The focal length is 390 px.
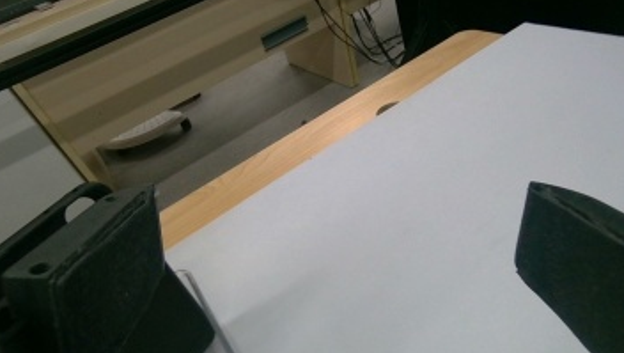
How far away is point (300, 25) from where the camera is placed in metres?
1.527

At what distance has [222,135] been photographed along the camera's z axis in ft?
5.896

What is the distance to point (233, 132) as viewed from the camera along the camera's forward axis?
1801 mm

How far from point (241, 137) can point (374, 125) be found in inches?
52.85

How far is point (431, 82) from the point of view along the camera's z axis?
550 millimetres

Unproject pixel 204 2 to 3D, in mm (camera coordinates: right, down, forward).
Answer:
(-363, -587, 1279)

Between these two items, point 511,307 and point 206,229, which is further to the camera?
point 206,229

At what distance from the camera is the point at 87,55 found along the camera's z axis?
3.797ft

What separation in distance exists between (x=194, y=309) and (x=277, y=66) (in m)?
2.082

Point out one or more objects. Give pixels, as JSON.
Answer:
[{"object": "phone case", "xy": [71, 220]}]

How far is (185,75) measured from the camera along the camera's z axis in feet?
4.475

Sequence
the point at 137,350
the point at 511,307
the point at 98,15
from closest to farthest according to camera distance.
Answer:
the point at 137,350, the point at 511,307, the point at 98,15

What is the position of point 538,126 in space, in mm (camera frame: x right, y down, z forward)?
(233, -51, 403)

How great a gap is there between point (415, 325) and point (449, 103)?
28.8cm

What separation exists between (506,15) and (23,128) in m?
1.532

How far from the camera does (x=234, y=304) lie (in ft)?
1.076

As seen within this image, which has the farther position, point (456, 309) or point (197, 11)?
point (197, 11)

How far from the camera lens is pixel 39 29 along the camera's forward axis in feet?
3.353
